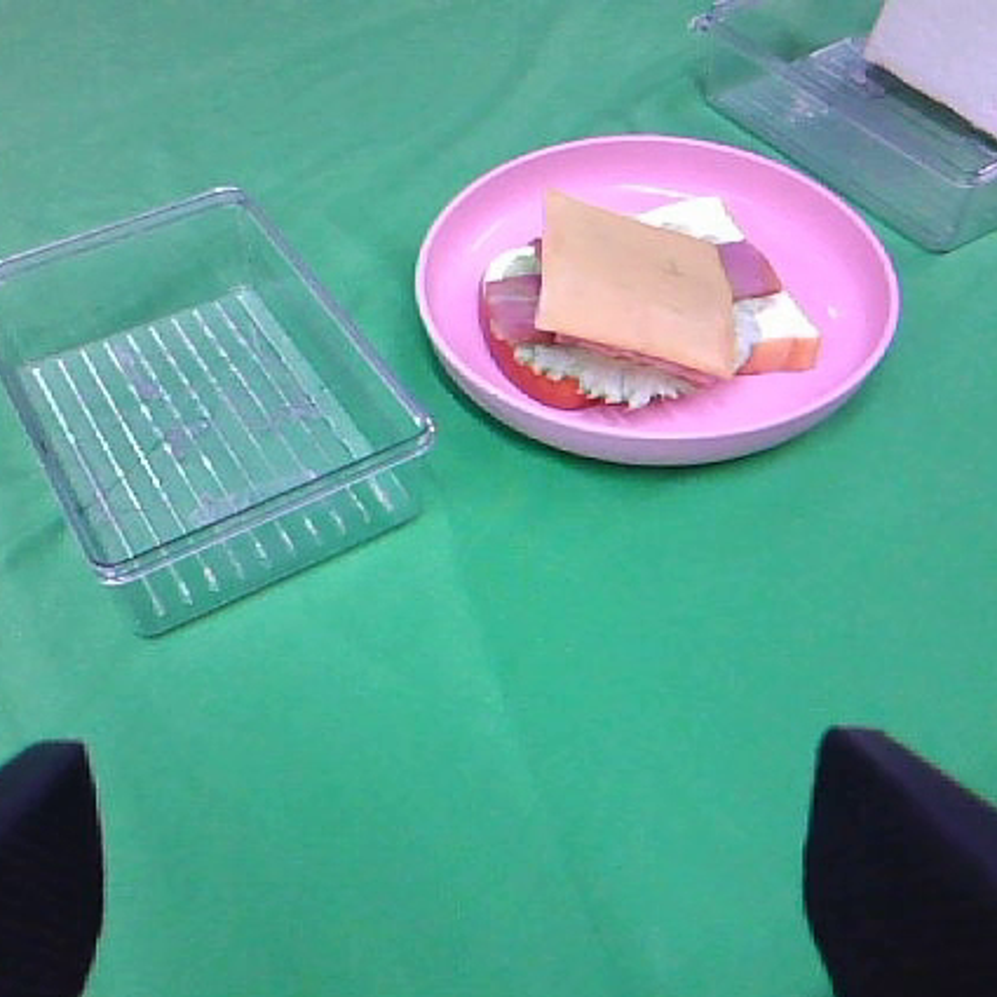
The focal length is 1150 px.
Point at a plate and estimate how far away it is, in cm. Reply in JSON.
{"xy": [831, 259], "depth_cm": 53.8}
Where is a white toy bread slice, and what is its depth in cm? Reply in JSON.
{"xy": [981, 57], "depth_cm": 60.5}
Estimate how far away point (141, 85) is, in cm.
68.9
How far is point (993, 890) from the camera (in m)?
0.086
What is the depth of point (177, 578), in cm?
42.5
